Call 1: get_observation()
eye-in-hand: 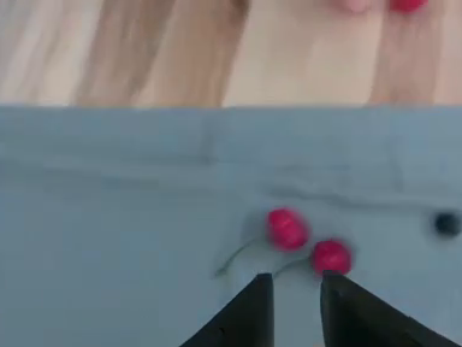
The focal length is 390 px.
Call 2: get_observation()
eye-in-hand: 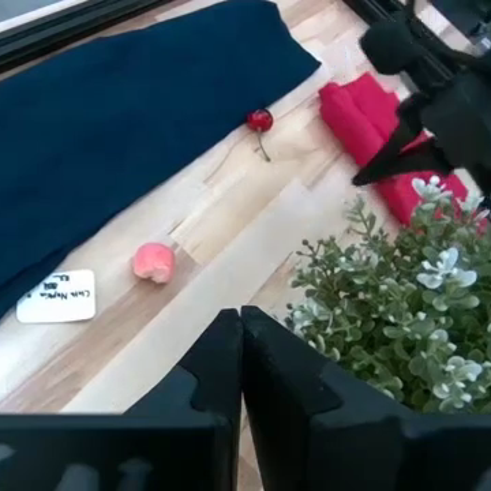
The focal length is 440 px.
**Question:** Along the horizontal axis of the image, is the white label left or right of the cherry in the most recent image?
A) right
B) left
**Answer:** B)

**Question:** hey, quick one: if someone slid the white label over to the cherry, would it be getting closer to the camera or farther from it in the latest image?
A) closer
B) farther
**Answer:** B)

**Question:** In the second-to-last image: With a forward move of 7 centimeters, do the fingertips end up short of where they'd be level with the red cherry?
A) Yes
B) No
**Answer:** A)

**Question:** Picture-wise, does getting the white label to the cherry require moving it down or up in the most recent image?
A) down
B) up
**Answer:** B)

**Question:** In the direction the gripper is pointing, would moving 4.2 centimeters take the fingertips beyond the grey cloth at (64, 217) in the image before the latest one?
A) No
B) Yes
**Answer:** A)

